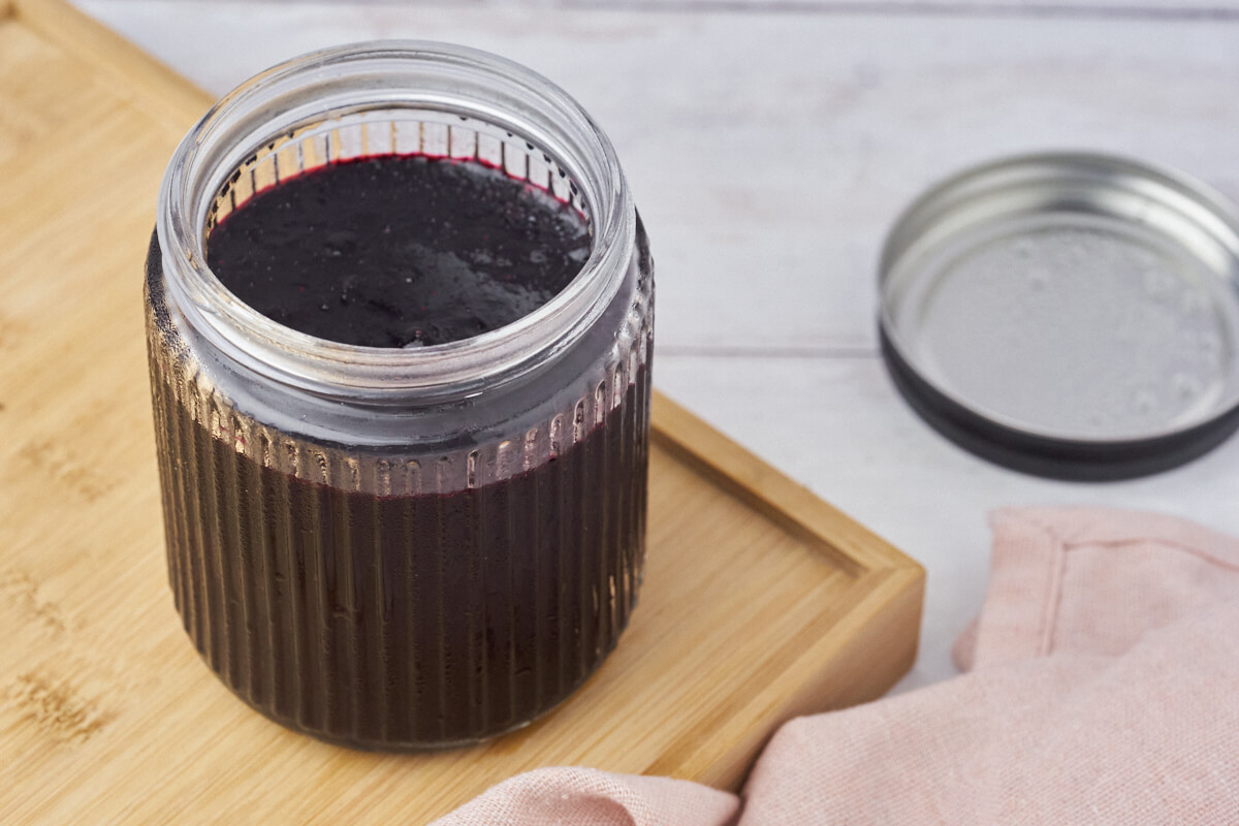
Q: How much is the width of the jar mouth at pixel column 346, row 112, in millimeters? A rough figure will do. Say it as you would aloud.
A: Eighty-two millimetres.
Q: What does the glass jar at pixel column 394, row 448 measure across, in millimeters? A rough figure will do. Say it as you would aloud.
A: Eighty-five millimetres.
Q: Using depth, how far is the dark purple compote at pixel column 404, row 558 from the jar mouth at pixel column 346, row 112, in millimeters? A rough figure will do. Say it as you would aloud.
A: Eighty-nine millimetres.
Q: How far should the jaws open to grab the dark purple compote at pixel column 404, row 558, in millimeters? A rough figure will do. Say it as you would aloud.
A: Eighty-four millimetres.
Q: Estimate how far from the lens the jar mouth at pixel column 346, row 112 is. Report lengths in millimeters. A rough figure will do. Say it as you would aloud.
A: Five hundred eighteen millimetres.
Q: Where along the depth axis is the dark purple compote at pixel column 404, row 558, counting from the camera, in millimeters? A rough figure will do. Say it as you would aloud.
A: Four hundred eighty millimetres.
